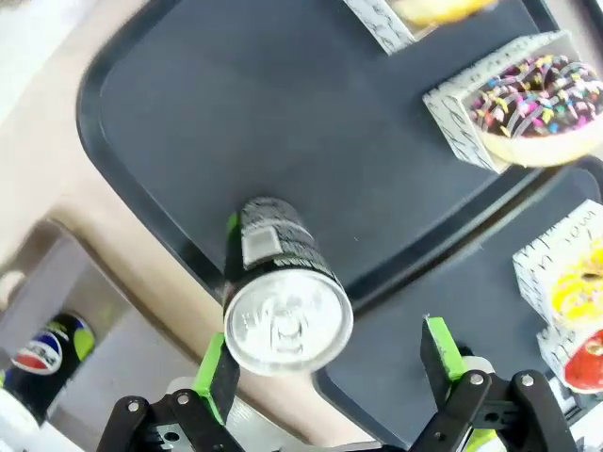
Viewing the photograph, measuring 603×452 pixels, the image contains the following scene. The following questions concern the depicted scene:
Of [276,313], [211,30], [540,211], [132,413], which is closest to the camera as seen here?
[132,413]

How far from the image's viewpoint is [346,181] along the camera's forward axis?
0.23 metres

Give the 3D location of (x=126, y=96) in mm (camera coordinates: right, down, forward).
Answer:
(-123, -99, 194)

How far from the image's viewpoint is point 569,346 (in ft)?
0.86

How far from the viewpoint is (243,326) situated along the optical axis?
12.4cm

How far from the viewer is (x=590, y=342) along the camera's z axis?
0.828 ft

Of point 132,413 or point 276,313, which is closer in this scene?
point 132,413

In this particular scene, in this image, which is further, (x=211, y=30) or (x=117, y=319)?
(x=117, y=319)

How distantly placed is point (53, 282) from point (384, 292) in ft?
0.96

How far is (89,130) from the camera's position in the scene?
0.651 feet

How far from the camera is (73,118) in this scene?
19.6 centimetres

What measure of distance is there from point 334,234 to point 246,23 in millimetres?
157

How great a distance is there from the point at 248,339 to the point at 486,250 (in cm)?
21.7

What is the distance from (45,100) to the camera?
18.7cm

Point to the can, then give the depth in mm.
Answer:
(284, 305), 126 mm

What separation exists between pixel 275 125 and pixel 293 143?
1.7cm

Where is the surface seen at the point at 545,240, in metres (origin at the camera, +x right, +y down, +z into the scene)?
(0.206, -0.002, 0.245)

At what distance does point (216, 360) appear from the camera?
4.46 inches
